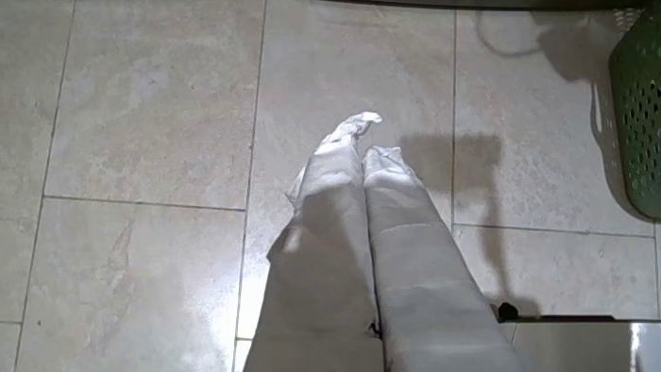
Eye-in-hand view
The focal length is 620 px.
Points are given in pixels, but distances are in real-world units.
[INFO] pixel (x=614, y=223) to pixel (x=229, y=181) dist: 64.7 cm.
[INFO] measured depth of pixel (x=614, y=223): 104.3 cm.
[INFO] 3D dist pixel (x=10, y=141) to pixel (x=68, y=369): 40.1 cm.
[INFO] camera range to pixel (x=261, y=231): 101.3 cm.
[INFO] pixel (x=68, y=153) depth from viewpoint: 103.3 cm.
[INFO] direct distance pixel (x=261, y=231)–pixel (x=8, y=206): 42.8 cm.
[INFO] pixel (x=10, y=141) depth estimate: 103.3 cm.
